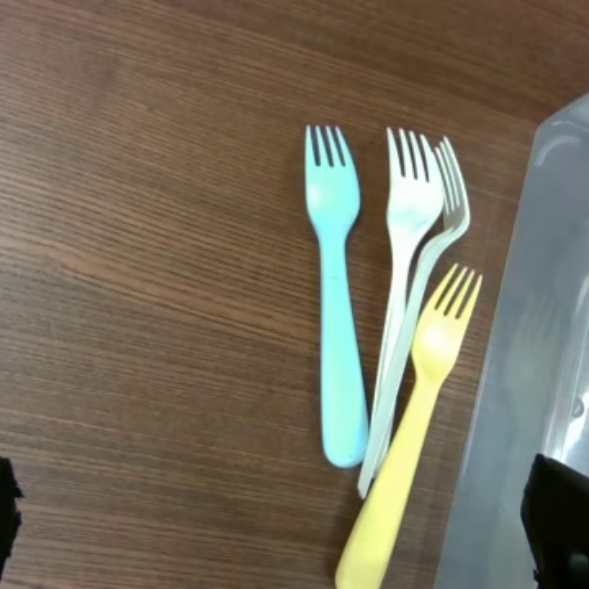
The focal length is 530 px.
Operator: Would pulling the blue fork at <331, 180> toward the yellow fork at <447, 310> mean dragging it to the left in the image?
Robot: no
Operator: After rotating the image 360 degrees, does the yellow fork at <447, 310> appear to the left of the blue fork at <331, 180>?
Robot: no
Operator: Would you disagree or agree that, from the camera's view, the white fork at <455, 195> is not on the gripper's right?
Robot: disagree
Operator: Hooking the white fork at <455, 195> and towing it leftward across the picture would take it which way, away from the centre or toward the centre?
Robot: toward the centre
